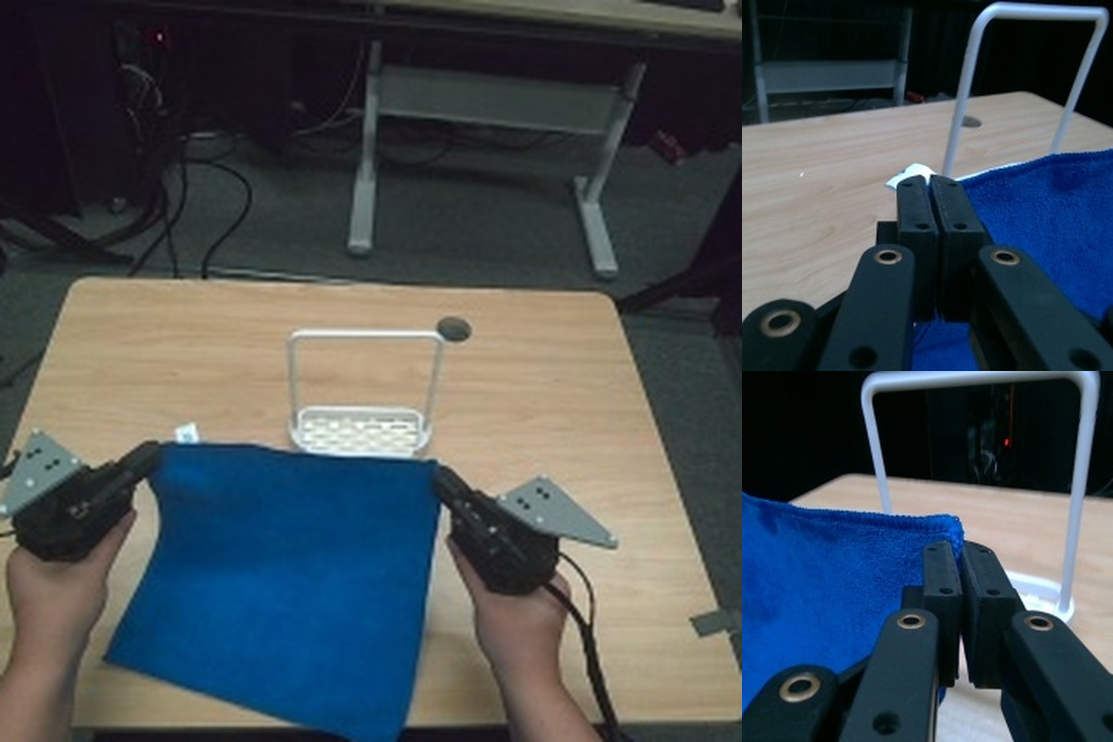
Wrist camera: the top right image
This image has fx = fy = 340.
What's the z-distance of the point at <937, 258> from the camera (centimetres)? 8.2 centimetres
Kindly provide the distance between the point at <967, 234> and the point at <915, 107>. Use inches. 20.6 inches
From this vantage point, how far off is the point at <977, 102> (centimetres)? 64.7 centimetres
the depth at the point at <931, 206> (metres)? 0.097 metres
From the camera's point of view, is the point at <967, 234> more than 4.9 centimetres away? Yes
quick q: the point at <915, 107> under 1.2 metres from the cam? Yes
